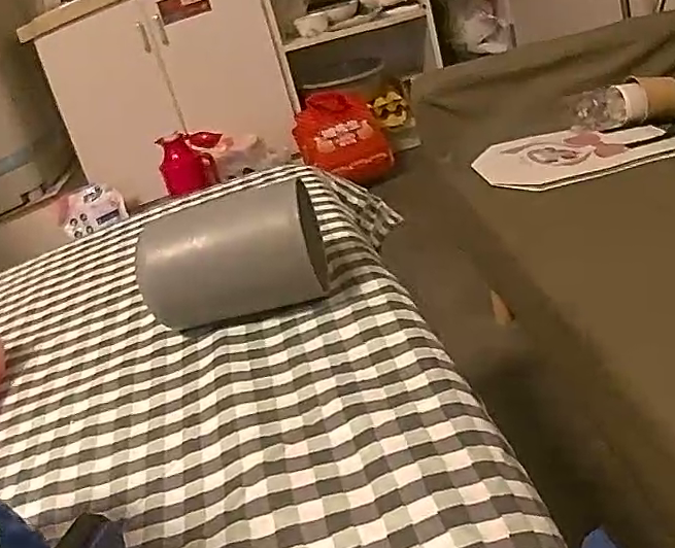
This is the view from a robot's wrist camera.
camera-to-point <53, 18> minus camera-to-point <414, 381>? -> 140.3 centimeters
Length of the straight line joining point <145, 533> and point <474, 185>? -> 82.0 centimeters
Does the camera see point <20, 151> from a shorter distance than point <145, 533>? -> no
